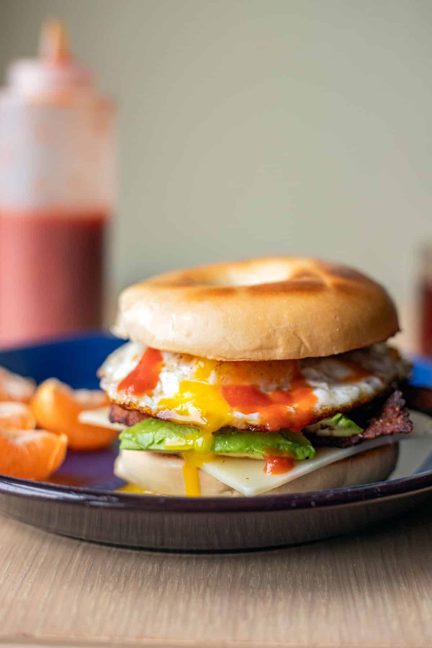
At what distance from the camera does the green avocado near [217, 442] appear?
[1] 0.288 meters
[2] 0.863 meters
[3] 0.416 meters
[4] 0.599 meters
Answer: 3
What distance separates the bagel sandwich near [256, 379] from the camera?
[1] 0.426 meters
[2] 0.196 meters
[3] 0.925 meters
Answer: 1
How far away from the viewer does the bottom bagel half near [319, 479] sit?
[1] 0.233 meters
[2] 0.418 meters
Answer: 2
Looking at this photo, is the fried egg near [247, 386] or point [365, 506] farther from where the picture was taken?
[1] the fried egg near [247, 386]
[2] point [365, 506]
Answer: 1
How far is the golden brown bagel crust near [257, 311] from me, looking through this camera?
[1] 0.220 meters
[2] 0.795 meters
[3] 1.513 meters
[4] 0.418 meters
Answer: 4
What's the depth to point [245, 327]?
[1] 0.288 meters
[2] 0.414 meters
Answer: 2
